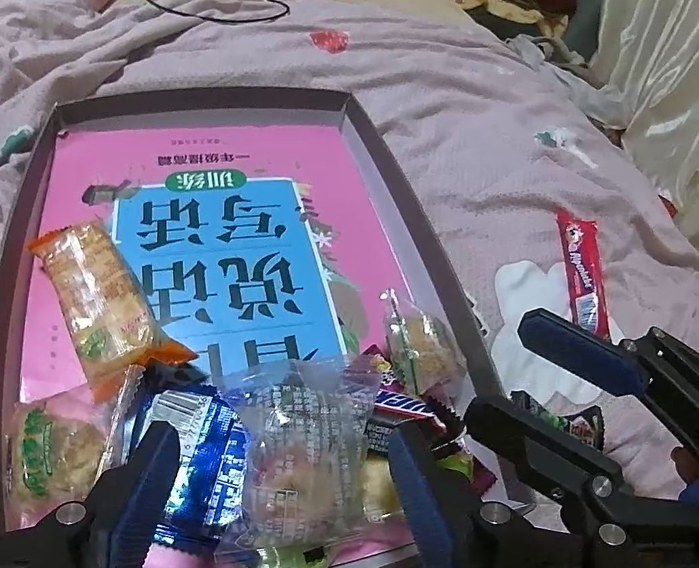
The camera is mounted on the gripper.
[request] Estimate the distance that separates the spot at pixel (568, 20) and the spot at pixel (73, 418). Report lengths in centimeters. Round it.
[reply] 202 centimeters
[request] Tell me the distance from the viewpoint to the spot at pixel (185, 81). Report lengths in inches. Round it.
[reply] 12 inches
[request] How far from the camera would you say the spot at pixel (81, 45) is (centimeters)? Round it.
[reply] 30 centimeters
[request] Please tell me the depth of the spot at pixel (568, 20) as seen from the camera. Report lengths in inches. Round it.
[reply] 53 inches
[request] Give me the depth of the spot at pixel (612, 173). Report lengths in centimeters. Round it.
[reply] 42 centimeters
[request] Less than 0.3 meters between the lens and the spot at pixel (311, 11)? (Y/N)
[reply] N
